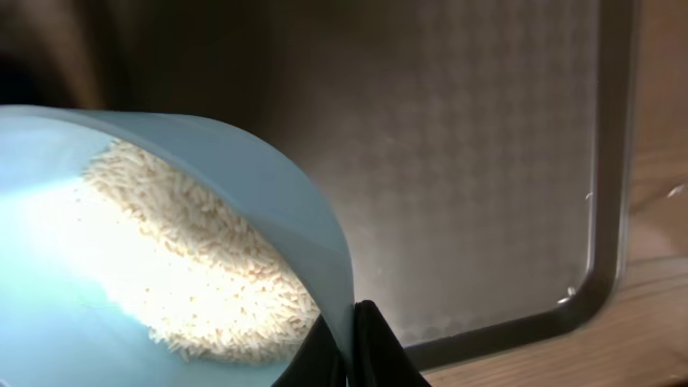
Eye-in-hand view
### Tell me the distance from the viewpoint to the spot at [133, 334]. Give it in cm. Roughly is fine.
about 14 centimeters

### I'd like the distance from the camera to the spot at [533, 132]. Give it in cm. Roughly is fine.
about 23 centimeters

### Depth to the spot at [492, 125], please. Give it in cm. Roughly is fine.
about 22 centimeters

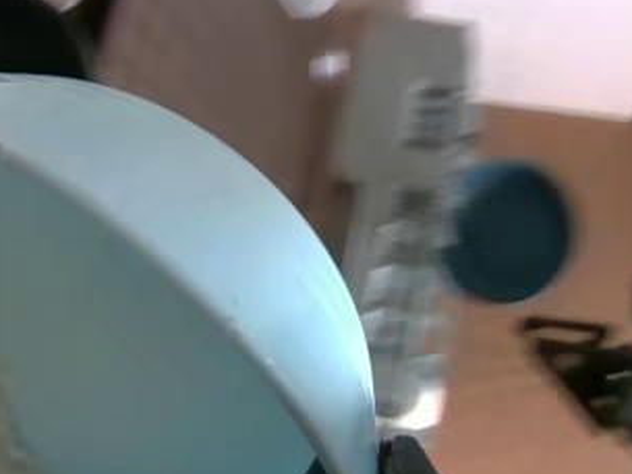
### Tell me the distance from the viewpoint to the spot at [61, 326]. Give it in cm. Roughly is fine.
about 14 centimeters

### I'd like the distance from the camera to the spot at [502, 270]. Give it in cm. Roughly is fine.
about 90 centimeters

### Depth to the spot at [284, 15], please. Give it in cm. Roughly is fine.
about 44 centimeters

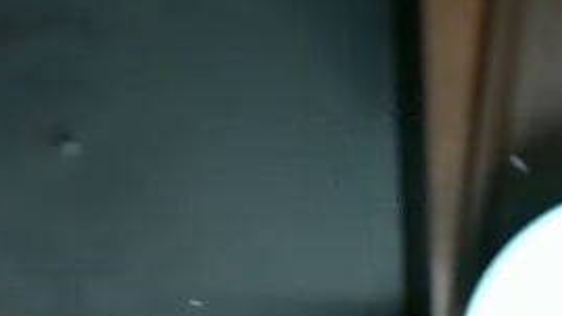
### Tell me the distance from the viewpoint to the spot at [391, 174]. Give it in cm. Roughly is fine.
about 26 centimeters

### I'd like the distance from the camera to the spot at [193, 212]. Give it in cm. Roughly is fine.
about 27 centimeters

### Depth to the spot at [218, 47], please. Give it in cm. Roughly is fine.
about 27 centimeters

